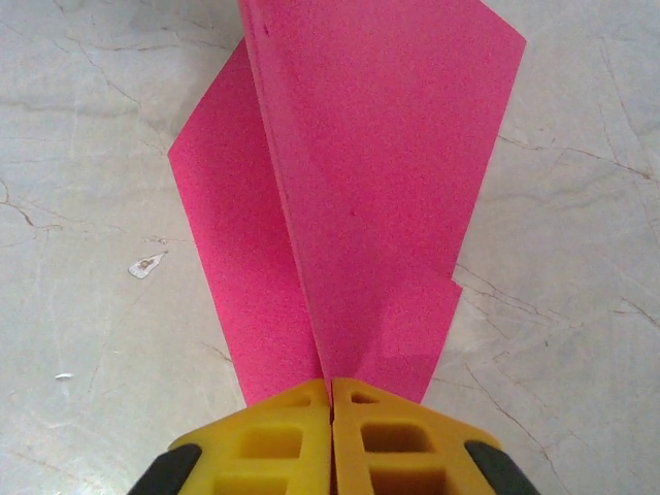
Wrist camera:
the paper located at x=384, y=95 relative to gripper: 1.7 centimetres to the right / 6.0 centimetres up / 6.7 centimetres forward
